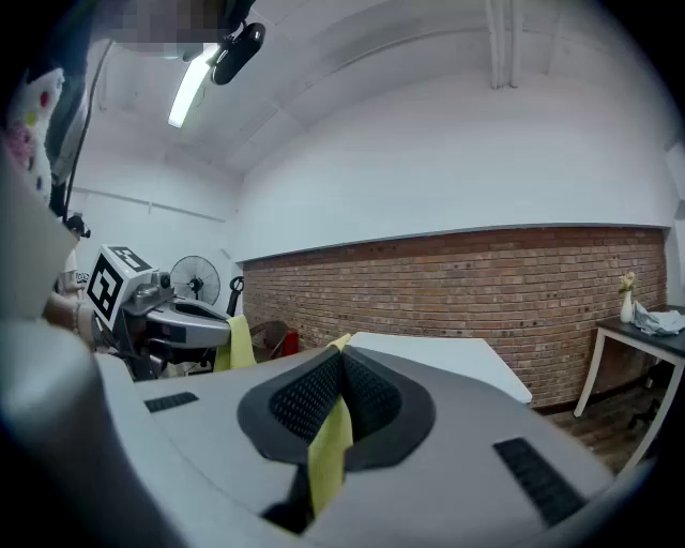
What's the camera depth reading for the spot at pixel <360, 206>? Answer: 4.2 feet
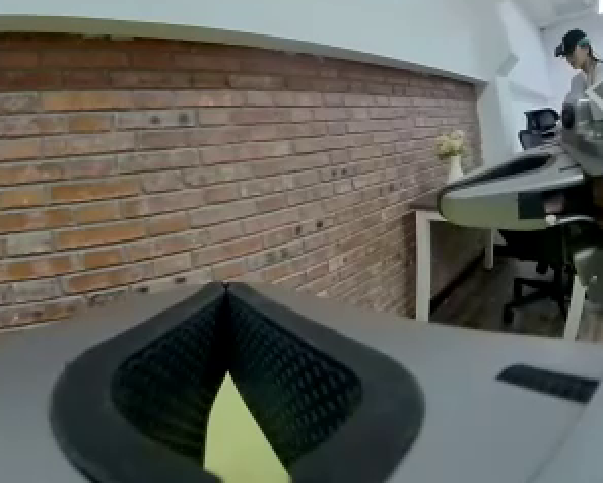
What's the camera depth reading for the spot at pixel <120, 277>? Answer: 2.5 feet
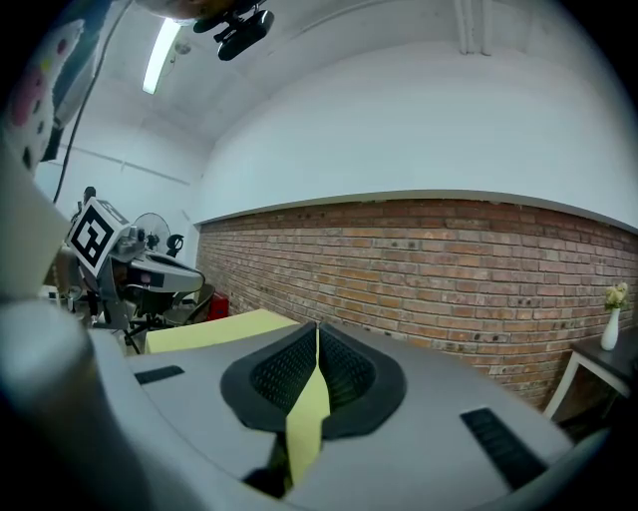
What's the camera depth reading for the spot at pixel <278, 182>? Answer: 3.4 feet
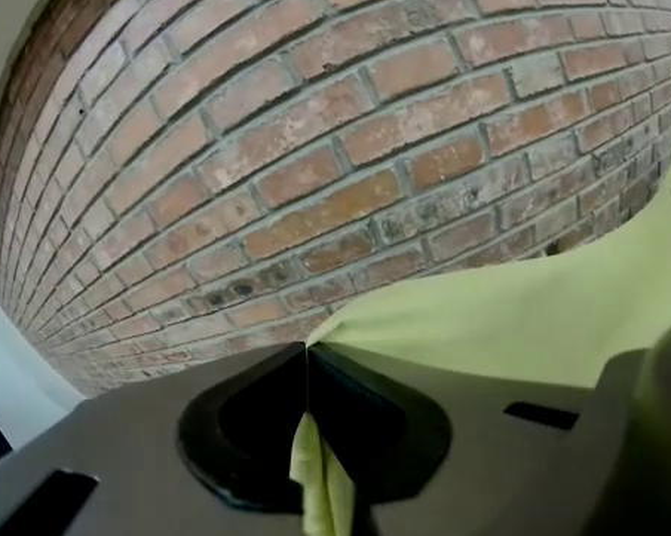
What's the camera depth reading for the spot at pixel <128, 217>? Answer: 0.9 feet
